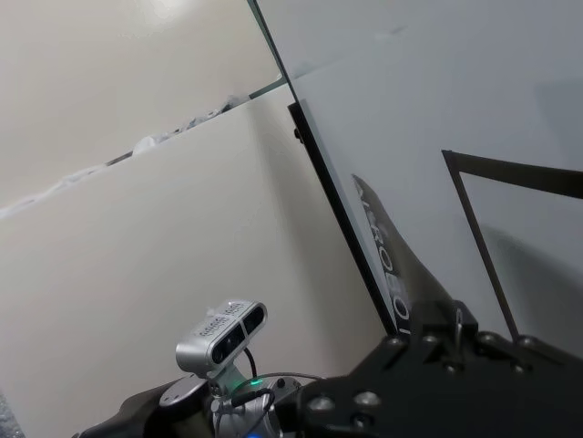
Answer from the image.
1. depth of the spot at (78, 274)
The distance from the camera to the spot at (78, 274) is 107.6 centimeters.
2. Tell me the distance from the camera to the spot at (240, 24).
From the lens, the spot at (240, 24) is about 118.5 centimeters away.
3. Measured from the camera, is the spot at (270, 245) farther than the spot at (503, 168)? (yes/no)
yes
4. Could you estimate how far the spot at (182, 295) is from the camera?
The spot at (182, 295) has a depth from the camera of 109.7 centimeters.
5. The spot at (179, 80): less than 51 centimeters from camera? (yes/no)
no
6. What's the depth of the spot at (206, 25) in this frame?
The distance from the camera to the spot at (206, 25) comes out to 118.0 centimeters.
